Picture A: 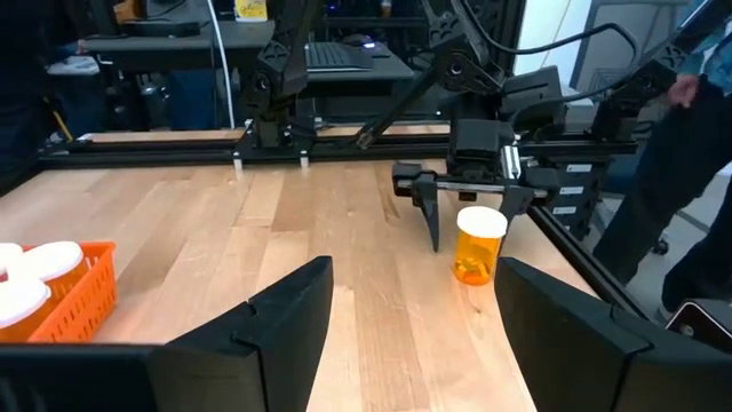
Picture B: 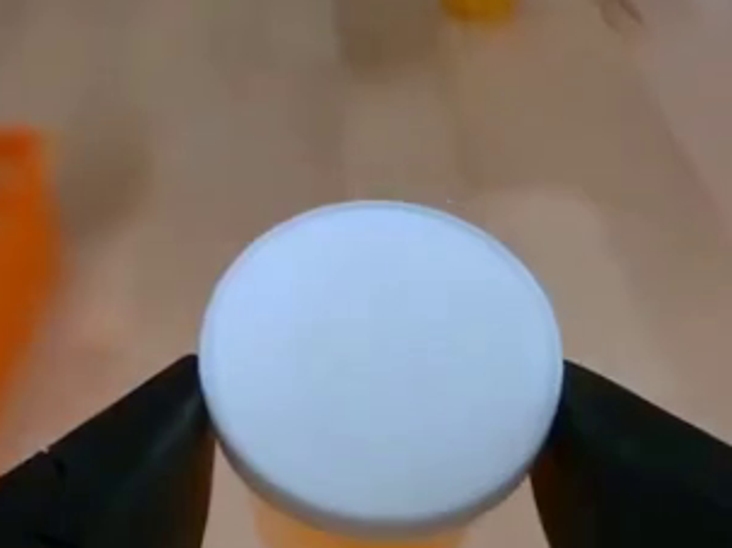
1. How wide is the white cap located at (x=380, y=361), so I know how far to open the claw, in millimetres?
46
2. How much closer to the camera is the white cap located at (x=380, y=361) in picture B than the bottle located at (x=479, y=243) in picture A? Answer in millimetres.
242
